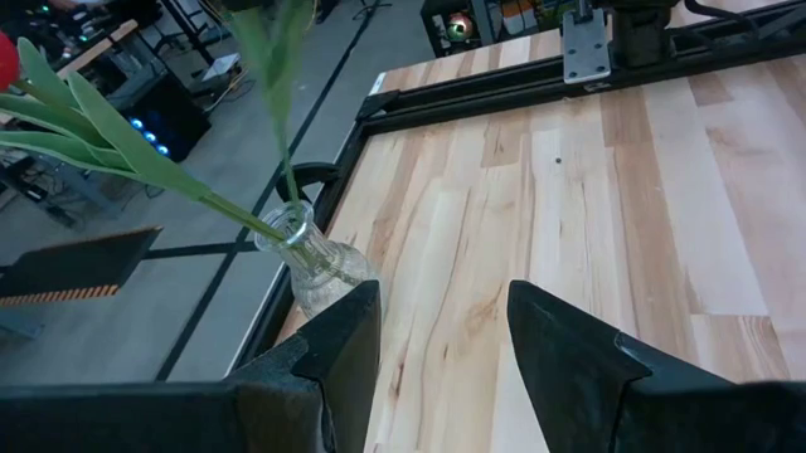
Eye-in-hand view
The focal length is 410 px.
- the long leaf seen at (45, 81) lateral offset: Left 19 centimeters
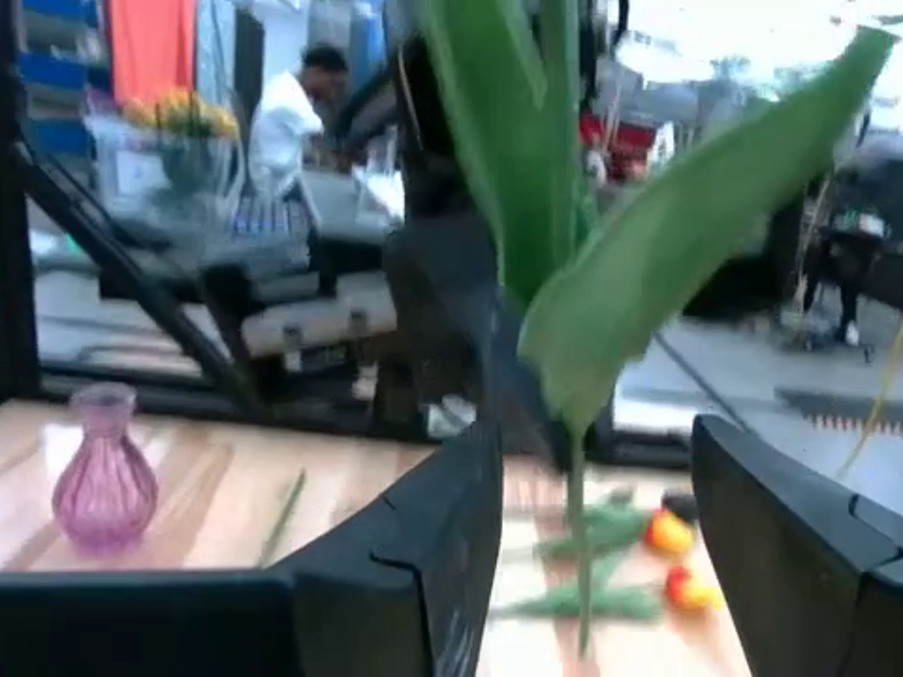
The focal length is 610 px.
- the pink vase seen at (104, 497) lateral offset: Left 31 centimeters
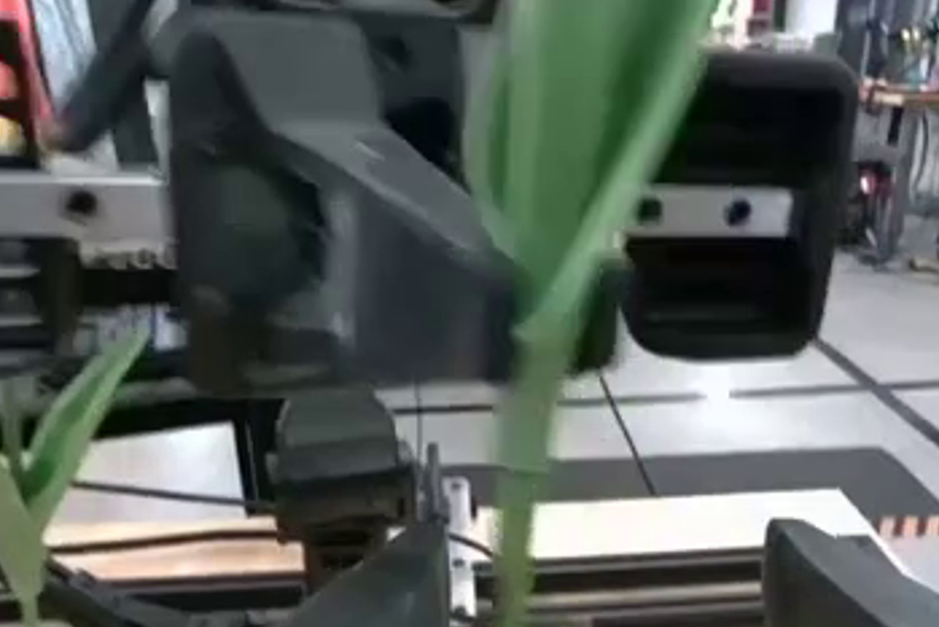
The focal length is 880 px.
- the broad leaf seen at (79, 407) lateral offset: Left 16 centimeters
